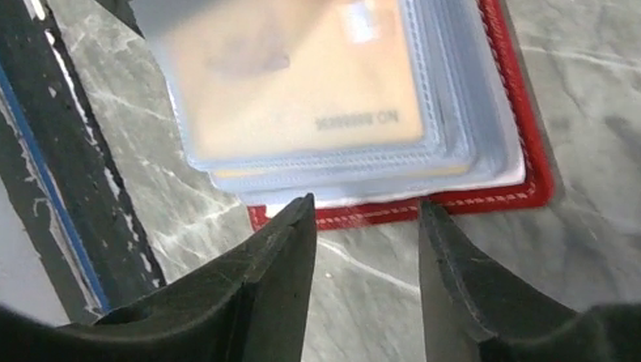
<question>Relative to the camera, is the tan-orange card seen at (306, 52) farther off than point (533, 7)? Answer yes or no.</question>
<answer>yes</answer>
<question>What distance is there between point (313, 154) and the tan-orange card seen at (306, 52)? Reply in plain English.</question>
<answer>The distance separating point (313, 154) and the tan-orange card seen at (306, 52) is roughly 2.5 cm.</answer>
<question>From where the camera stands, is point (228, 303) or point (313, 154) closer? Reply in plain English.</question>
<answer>The nearer to the camera, of point (228, 303) and point (313, 154), is point (228, 303).</answer>
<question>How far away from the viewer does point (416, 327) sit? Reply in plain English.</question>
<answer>Point (416, 327) has a depth from the camera of 17.7 cm.</answer>
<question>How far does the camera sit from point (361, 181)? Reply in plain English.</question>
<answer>Looking through the camera, point (361, 181) is about 14.3 cm away.</answer>
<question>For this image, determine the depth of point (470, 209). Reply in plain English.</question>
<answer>Relative to the camera, point (470, 209) sits at a depth of 14.4 cm.</answer>
